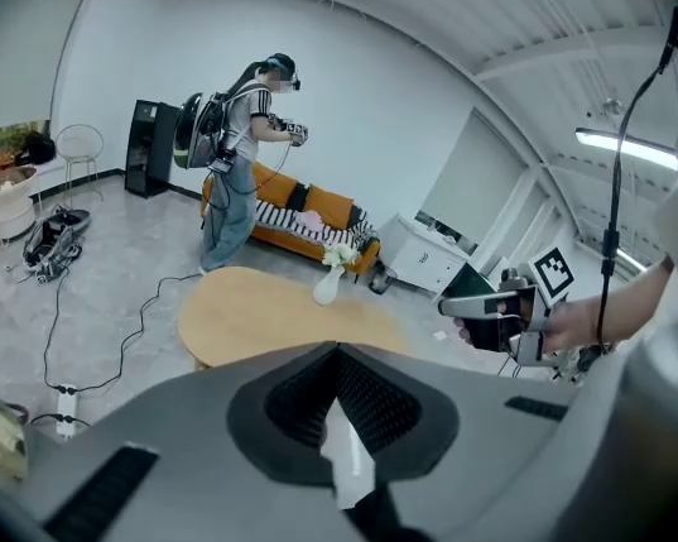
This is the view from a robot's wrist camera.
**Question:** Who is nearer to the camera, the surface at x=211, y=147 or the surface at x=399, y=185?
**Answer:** The surface at x=211, y=147

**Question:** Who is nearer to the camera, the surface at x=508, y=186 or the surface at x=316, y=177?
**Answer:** The surface at x=316, y=177

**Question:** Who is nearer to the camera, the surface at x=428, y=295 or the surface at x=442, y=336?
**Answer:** The surface at x=442, y=336

